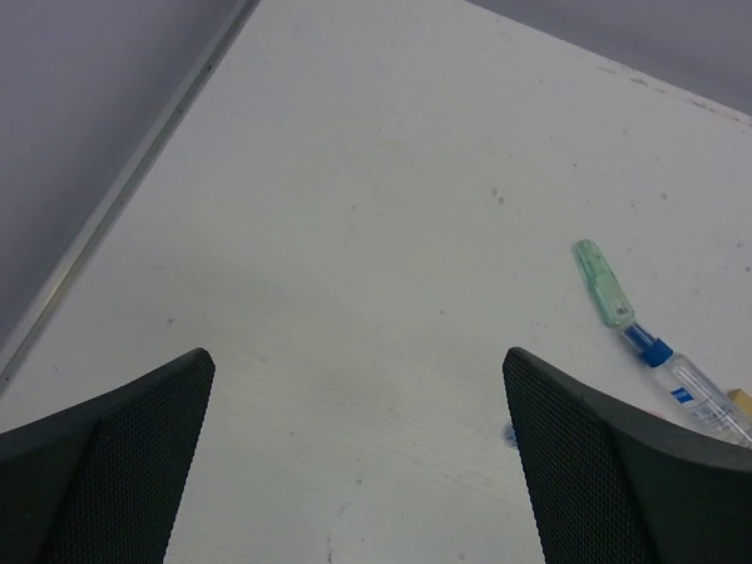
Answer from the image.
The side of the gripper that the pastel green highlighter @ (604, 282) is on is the right.
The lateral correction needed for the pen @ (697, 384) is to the right.
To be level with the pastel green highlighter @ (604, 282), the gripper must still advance 9.1 in.
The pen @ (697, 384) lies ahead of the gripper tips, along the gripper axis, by 5.8 in.
